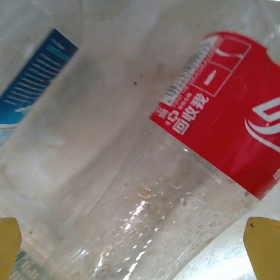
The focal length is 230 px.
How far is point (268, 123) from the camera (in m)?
0.08
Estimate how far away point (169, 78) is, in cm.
14.5
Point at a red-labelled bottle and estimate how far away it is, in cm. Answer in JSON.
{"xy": [230, 122], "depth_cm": 8.2}
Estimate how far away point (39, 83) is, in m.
0.14
